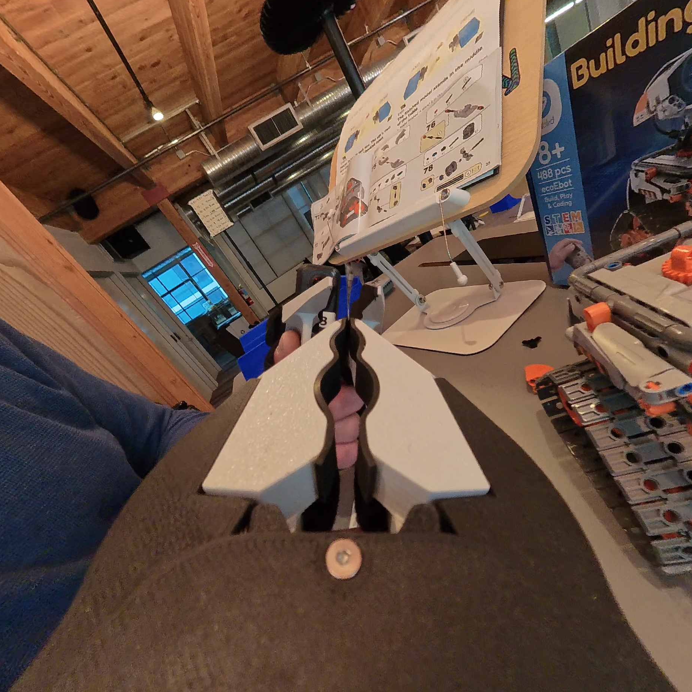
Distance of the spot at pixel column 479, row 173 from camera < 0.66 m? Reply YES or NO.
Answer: YES.
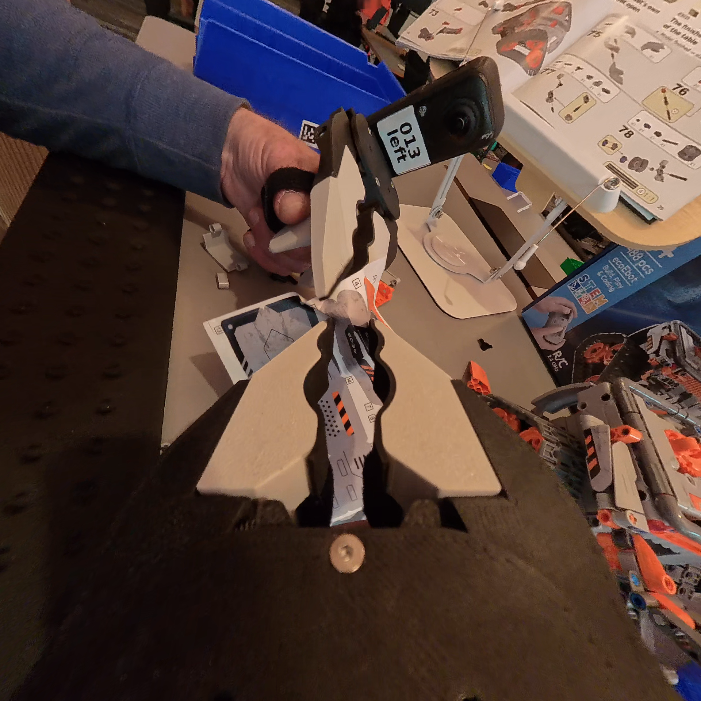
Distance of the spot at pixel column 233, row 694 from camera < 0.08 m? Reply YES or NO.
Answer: YES.
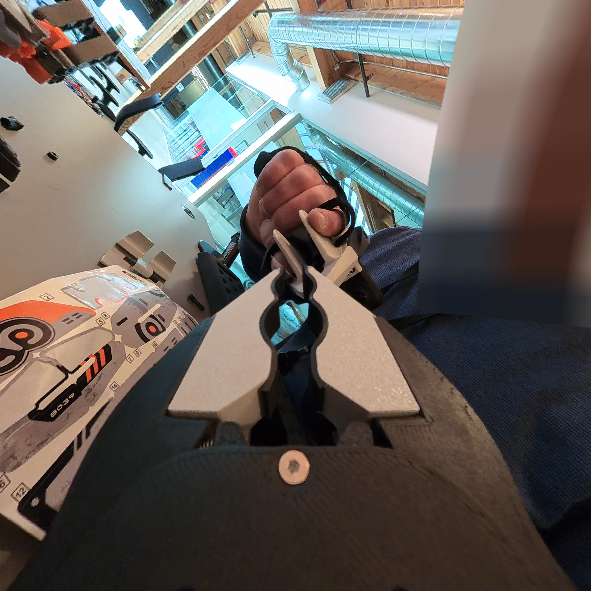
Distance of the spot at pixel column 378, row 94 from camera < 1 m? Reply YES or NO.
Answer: NO.
